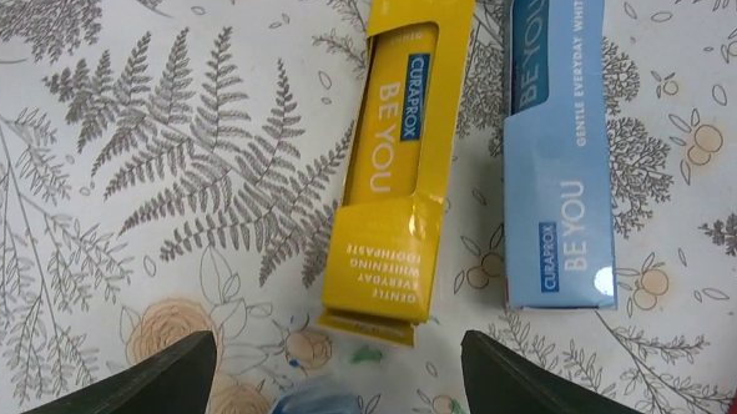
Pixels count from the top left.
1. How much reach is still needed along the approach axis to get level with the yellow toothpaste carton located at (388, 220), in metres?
About 0.039m, forward only.
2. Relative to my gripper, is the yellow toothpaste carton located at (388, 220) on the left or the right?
Easy: right.
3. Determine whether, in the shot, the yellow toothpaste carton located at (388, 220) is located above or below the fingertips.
The yellow toothpaste carton located at (388, 220) appears above the fingertips in the shot.
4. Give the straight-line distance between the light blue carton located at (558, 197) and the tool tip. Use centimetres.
Something like 8.4cm.
